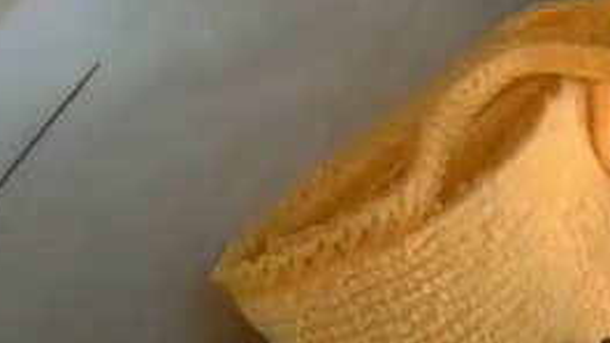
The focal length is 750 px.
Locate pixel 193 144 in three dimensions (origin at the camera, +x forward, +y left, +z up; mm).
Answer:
(105, 15, 3)

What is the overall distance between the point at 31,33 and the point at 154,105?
0.017 m

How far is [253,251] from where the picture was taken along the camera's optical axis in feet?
0.330

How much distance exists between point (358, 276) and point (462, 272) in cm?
1.5

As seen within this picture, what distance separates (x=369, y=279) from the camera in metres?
0.095

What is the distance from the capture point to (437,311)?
0.096 metres

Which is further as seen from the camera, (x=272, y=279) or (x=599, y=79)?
(x=599, y=79)

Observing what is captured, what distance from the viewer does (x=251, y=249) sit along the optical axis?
0.101 m

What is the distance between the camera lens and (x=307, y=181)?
10.9cm

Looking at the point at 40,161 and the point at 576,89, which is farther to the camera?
the point at 576,89

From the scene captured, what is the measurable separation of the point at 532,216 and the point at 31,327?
68 millimetres

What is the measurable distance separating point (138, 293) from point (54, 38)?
33mm

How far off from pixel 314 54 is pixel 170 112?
0.024 m

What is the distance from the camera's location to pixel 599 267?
0.116 meters

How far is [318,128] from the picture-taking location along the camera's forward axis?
4.49 inches

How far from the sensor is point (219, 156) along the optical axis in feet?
0.350

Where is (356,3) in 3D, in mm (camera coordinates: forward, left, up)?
(121, -8, 26)

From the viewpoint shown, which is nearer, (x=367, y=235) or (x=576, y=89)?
(x=367, y=235)

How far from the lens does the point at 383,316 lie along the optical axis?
0.095 metres

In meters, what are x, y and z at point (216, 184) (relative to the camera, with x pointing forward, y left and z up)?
(0.106, 0.012, -0.002)
